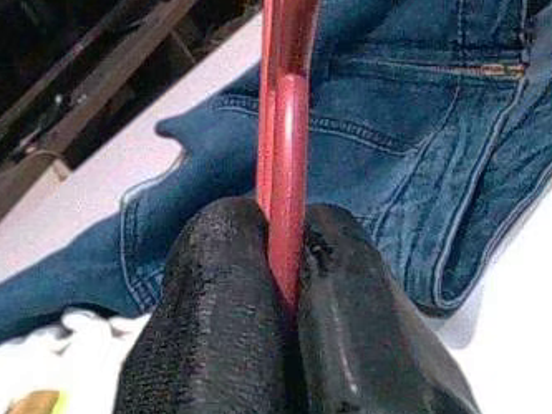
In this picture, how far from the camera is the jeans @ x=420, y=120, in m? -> 0.378
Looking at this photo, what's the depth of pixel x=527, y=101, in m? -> 0.351
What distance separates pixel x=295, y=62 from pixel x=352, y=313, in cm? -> 3.4
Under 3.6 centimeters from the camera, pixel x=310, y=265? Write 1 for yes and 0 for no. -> 0
